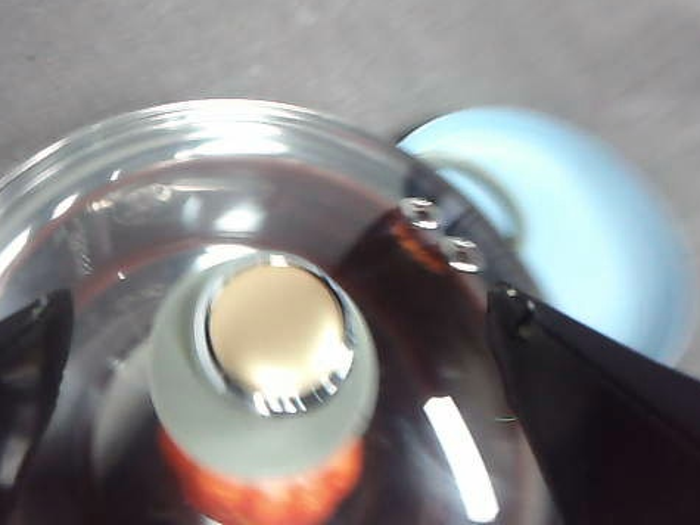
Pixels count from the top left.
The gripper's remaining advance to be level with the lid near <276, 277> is 6.7 cm.
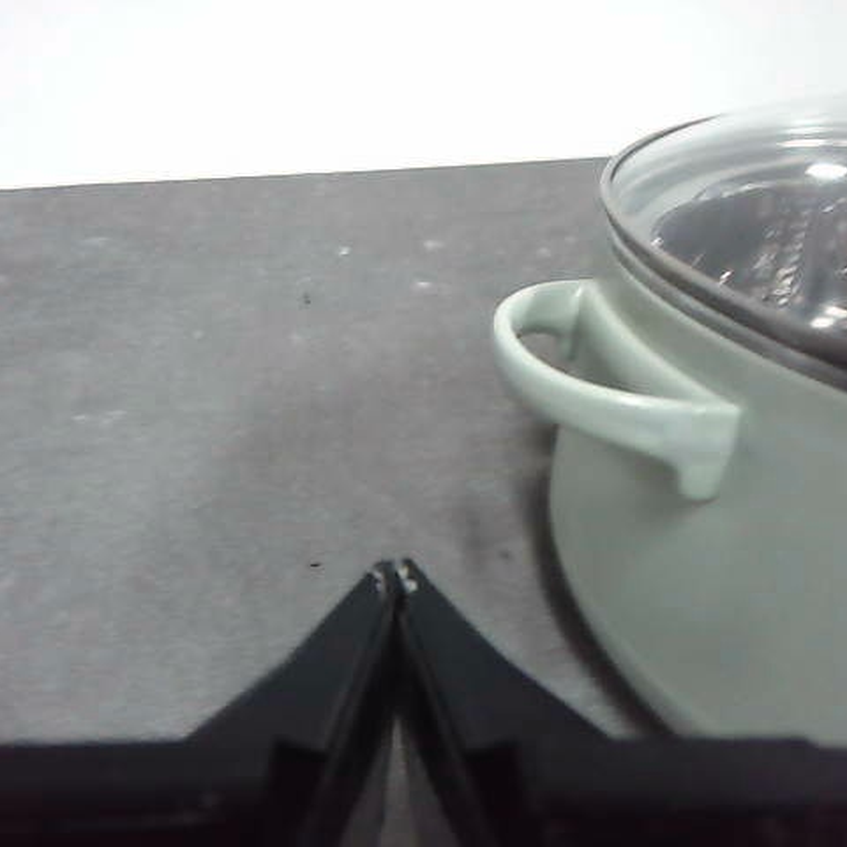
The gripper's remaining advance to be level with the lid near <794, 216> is 20.0 cm.
